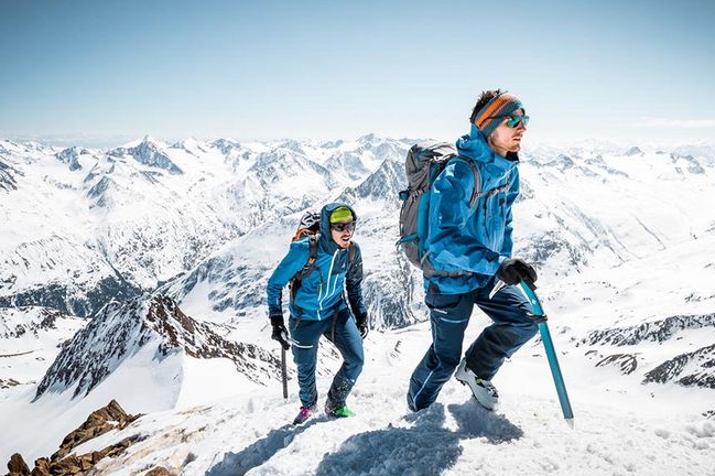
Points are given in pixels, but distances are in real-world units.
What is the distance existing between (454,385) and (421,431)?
187cm

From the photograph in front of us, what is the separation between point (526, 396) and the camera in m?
7.30

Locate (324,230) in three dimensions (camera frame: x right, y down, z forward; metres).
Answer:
(-0.55, -0.10, 7.36)

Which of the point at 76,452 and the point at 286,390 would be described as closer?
the point at 286,390

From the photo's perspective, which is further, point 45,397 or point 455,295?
point 45,397

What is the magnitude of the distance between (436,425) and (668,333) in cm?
8662

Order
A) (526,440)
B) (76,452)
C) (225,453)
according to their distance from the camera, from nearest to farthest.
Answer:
(526,440) → (225,453) → (76,452)

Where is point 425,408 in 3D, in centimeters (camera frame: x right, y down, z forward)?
(108, 269, 661)

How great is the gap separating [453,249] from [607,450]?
3.01 m

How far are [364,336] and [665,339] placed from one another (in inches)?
3295

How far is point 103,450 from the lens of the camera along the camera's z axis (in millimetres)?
11460

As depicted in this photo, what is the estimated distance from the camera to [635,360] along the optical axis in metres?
62.3

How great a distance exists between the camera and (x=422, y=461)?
508 centimetres

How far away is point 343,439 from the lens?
600 cm

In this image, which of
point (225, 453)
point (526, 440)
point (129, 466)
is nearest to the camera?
point (526, 440)

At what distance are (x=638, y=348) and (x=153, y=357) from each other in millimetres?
74319

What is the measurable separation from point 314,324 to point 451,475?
3.61 meters

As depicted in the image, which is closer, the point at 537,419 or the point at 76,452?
the point at 537,419

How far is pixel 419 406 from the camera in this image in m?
6.51

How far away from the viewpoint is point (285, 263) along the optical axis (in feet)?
24.2

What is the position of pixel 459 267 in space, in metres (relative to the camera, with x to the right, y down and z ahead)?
(1.28, 0.38, 5.36)

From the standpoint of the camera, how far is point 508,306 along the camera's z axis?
5.65 meters

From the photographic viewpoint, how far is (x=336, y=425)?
6.49m
